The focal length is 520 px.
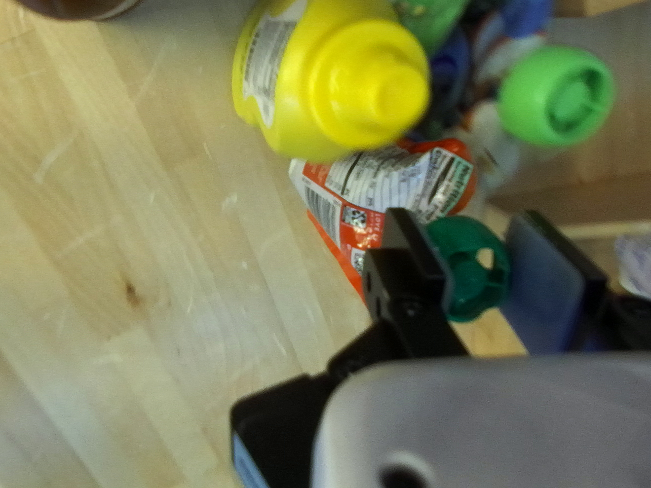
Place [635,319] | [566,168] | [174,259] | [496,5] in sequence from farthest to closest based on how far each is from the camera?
[566,168] > [174,259] > [496,5] > [635,319]

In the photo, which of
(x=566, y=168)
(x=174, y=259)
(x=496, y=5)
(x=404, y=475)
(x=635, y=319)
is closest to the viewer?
(x=404, y=475)

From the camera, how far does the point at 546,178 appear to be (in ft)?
1.22

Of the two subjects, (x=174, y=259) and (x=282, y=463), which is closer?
(x=282, y=463)

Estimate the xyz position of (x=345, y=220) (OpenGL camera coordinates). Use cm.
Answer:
(0.8, 1.0, -21.0)

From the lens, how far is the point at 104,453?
0.35 meters

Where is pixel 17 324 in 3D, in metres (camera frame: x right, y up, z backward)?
(-0.189, -0.050, -0.297)

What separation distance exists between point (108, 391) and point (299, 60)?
268mm

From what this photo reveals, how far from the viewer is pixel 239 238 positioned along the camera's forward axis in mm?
319

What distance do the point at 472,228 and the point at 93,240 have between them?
0.22 meters

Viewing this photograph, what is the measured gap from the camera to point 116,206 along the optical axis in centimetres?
28.8

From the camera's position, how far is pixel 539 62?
0.555 ft

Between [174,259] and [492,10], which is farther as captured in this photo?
[174,259]

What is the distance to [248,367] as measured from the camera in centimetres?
36.0

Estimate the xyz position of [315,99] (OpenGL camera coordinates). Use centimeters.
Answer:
(-0.3, 4.5, -16.0)

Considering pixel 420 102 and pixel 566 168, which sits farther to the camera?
pixel 566 168

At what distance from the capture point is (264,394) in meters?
0.11

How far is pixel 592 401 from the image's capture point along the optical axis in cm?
8.7

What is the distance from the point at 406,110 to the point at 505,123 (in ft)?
0.15

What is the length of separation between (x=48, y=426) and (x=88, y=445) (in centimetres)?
3.1

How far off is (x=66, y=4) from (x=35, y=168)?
0.14 meters

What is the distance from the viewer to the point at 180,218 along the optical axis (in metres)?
0.30

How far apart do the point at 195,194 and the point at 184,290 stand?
2.55 inches
